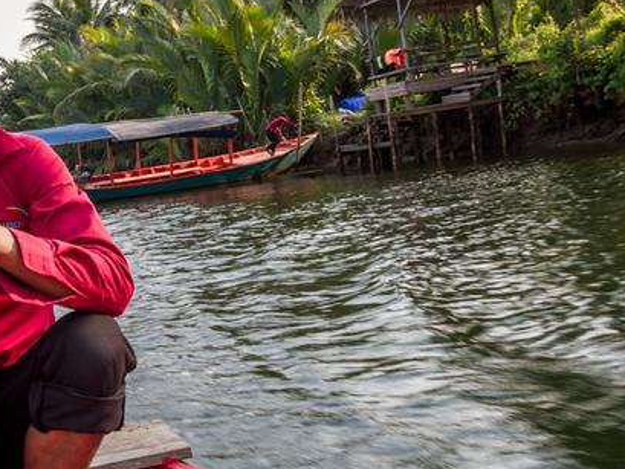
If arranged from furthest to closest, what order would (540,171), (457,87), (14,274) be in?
(457,87)
(540,171)
(14,274)

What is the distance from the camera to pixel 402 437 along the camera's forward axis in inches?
164

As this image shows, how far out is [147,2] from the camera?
83.4 feet

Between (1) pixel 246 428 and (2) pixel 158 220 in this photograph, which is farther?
(2) pixel 158 220

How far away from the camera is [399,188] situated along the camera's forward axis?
15.7 m

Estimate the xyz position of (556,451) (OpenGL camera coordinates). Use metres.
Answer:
(1.09, -0.97, -3.85)

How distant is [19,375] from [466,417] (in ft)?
9.12

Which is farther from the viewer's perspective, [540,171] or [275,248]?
[540,171]

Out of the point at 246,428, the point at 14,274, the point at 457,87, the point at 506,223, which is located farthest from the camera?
the point at 457,87

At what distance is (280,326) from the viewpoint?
663 cm

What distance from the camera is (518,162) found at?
16.8m

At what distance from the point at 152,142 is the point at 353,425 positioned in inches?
1070

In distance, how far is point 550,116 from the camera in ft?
64.2

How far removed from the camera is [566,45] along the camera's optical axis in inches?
730

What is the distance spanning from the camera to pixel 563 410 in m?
4.29

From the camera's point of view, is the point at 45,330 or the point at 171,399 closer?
the point at 45,330

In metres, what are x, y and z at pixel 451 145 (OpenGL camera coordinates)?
(3.47, 2.22, -21.32)

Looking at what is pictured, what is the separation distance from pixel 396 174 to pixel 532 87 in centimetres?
372

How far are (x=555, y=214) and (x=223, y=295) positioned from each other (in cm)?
401

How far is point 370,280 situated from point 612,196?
4.16 meters

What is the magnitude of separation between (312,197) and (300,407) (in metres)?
11.8

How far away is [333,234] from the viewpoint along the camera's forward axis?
1103 centimetres

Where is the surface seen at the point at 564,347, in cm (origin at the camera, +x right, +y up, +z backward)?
(152, -68, -521)
